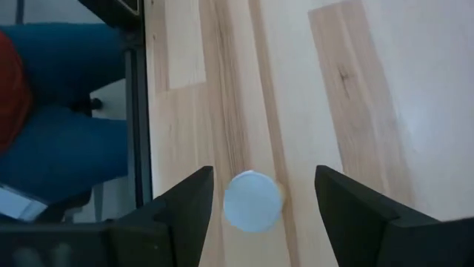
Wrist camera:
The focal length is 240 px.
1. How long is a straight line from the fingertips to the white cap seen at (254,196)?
1.0 cm.
